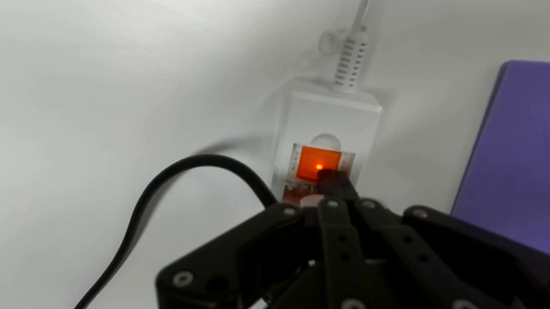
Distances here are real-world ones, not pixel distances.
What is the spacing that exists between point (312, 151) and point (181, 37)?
0.099 meters

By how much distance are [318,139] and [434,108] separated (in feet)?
0.266

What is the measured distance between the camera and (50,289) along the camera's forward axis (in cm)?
26.6

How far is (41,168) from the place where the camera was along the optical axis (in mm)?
219

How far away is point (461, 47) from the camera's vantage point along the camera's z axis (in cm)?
17.9

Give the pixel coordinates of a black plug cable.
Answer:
(202, 160)

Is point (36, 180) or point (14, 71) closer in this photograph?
point (14, 71)

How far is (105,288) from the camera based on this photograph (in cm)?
26.3

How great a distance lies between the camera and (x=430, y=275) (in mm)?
81

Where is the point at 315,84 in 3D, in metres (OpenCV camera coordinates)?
(0.022, -0.041, 0.180)

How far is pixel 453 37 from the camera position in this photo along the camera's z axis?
17.7cm

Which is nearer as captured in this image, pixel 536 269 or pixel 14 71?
pixel 536 269

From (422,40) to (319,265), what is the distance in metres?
0.147

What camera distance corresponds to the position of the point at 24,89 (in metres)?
0.196

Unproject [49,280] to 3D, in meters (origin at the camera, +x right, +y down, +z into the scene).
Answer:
(-0.188, 0.103, 0.262)

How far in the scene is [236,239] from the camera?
0.103 meters

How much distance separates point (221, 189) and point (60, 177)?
4.47 inches

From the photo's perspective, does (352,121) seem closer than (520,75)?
Yes
